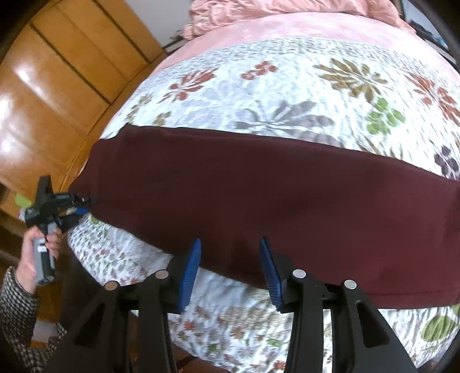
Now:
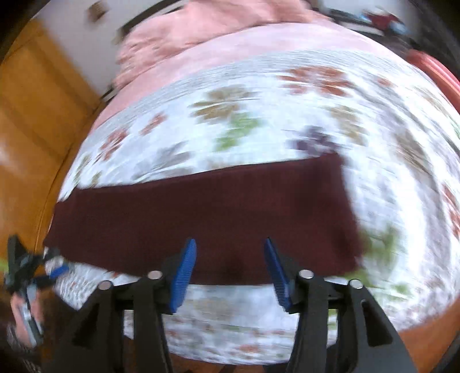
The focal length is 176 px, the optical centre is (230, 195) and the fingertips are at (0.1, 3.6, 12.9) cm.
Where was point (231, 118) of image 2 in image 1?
[367, 98]
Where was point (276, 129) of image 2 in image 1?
[416, 133]
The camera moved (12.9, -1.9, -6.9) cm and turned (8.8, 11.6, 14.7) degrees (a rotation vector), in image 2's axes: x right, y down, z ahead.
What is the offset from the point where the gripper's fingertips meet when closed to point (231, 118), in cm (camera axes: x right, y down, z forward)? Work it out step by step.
Same point in image 1: (367, 98)
Lens distortion: too large to triangulate
Depth by eye ~ 30.0 cm
Right of the camera ~ 0.3 cm
Down from the camera ~ -14.0 cm
Offset = (right, down, depth) - fingertips = (0.3, -14.0, 30.0) - (0.1, 3.6, 12.9) = (0.2, -17.6, 17.1) cm
If I closed now, would that point be between the fingertips? no
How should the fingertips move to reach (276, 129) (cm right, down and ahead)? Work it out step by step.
Same point in image 1: (416, 133)
Lens distortion: too large to triangulate
Depth by eye ~ 25.3 cm
Right of the camera ~ 7.1 cm
Down from the camera ~ -10.2 cm
Offset = (right, down, depth) - fingertips = (7.1, -10.2, 25.3) - (0.1, 3.6, 12.9) = (7.0, -13.8, 12.4) cm
If I closed now, would that point be between the fingertips? no
